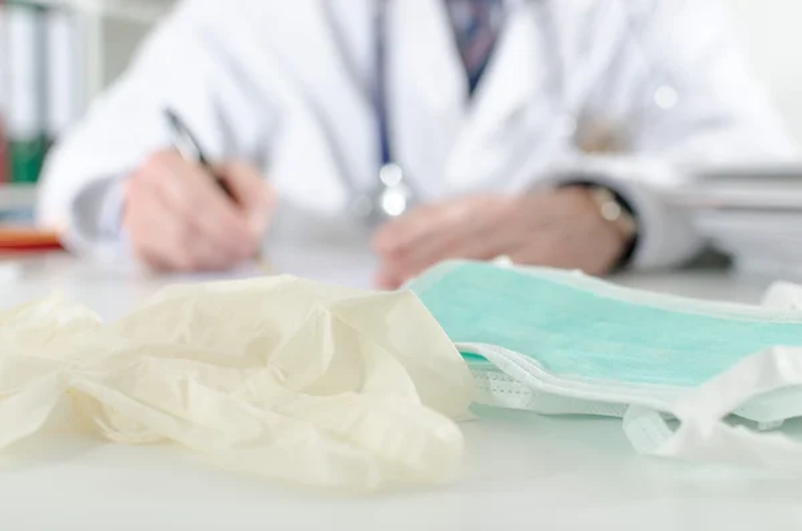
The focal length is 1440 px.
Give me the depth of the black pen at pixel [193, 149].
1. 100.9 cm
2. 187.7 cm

1

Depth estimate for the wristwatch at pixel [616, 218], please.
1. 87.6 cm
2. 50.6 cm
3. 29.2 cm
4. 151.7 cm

1

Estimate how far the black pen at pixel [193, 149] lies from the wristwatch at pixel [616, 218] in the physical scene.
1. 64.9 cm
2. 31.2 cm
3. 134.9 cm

2

